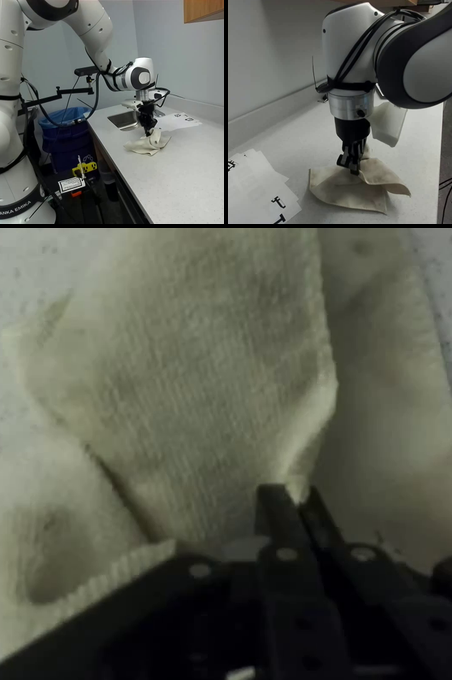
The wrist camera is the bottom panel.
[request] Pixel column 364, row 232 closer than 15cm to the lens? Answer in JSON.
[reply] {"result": false}
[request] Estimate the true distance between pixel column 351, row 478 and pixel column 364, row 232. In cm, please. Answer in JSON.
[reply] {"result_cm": 8.0}
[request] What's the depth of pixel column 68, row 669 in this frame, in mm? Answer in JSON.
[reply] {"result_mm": 93}
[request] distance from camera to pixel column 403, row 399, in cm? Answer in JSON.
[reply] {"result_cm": 21.4}
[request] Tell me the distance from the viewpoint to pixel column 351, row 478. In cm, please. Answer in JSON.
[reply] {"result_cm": 21.9}
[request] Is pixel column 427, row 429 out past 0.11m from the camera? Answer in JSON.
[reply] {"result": true}
